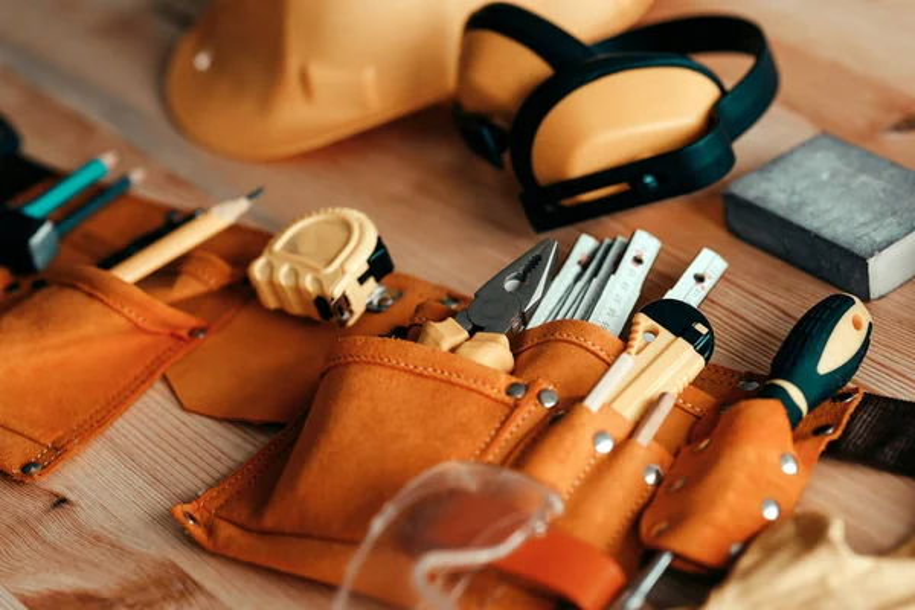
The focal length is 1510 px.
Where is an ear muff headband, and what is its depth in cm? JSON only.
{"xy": [619, 60], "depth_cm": 72.4}
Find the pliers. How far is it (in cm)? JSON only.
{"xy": [497, 310], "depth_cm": 66.8}
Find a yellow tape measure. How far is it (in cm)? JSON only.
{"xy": [324, 267], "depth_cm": 70.8}
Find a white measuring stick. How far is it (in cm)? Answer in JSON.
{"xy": [626, 282], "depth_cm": 70.9}
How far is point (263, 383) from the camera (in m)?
0.709
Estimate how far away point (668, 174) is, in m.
0.730
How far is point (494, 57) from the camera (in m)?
0.757
